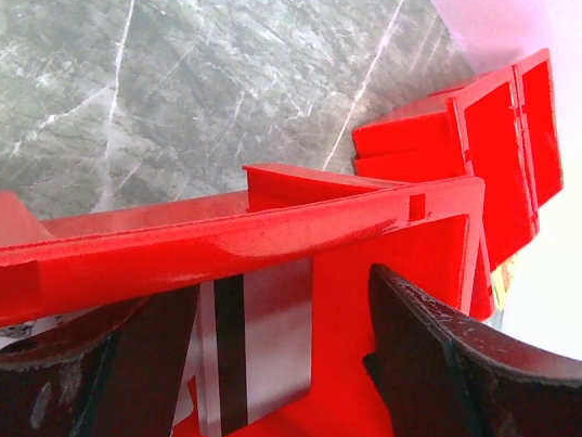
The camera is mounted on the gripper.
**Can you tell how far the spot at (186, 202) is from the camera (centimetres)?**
19.2

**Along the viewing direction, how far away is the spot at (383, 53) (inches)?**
13.0

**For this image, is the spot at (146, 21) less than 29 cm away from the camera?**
yes

